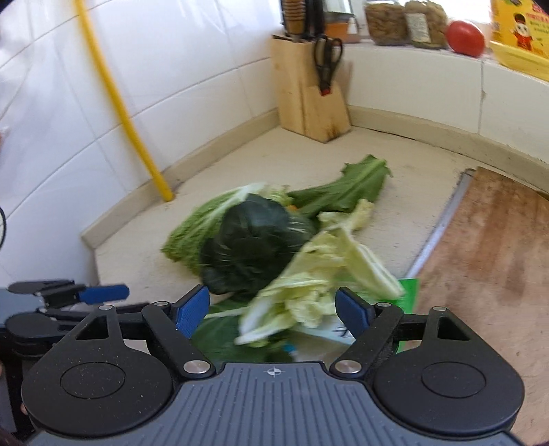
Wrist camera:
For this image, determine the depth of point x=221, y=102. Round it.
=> 0.49 m.
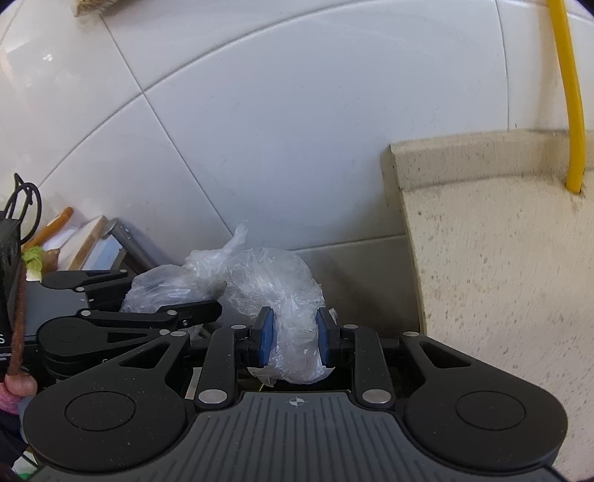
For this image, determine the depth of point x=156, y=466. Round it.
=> 0.03 m.
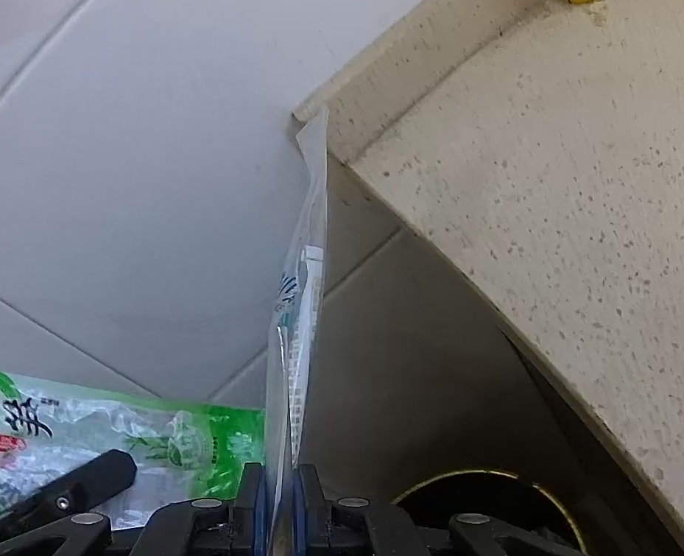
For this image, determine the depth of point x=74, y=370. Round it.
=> 0.34 m.
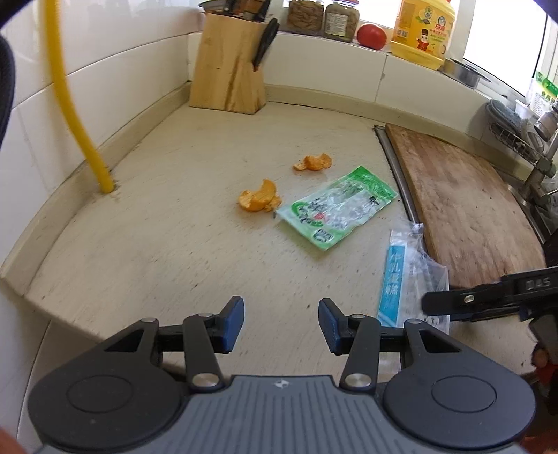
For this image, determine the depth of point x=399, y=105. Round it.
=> 0.51 m.
